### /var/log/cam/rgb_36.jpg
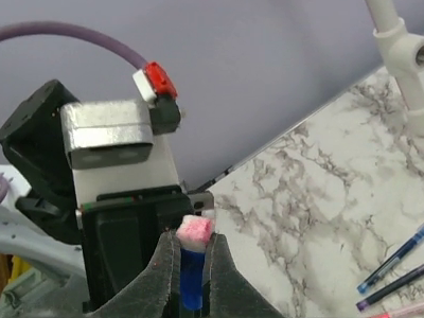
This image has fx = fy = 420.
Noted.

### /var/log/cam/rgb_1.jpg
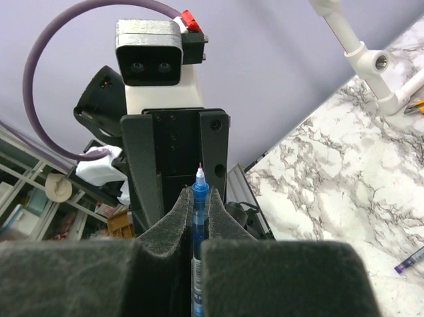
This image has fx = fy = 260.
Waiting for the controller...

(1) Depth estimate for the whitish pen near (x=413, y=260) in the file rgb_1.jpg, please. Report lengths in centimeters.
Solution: 35.9 cm
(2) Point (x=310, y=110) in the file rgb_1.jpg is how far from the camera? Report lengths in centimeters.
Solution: 75.6 cm
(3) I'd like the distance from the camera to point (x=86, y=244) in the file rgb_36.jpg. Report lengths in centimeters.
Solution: 22.7 cm
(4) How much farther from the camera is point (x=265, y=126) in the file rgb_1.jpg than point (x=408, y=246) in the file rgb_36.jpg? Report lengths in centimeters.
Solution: 29.6 cm
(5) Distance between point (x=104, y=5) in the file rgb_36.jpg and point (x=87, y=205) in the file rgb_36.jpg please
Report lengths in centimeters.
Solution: 45.9 cm
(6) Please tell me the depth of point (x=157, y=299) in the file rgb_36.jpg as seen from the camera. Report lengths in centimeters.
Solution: 8.5 cm
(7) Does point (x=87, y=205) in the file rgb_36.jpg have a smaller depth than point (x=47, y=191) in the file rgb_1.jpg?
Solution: Yes
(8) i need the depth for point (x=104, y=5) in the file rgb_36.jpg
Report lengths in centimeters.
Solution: 60.5 cm
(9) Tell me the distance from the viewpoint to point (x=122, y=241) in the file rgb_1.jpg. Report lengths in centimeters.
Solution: 3.5 cm
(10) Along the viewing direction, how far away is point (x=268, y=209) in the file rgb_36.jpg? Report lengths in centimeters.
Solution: 63.3 cm
